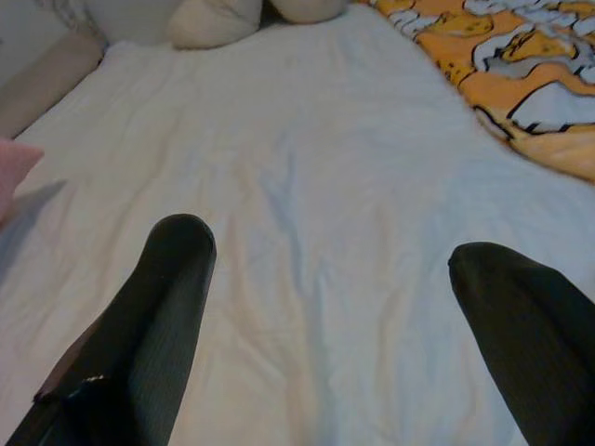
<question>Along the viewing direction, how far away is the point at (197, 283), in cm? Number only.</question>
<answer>8.8</answer>
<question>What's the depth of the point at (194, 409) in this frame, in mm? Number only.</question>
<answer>258</answer>
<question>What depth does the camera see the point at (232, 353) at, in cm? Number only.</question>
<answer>28.4</answer>
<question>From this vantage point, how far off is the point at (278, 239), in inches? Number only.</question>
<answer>14.6</answer>
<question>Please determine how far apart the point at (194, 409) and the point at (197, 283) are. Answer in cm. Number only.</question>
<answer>21.0</answer>
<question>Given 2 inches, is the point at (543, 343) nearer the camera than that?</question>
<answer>No</answer>
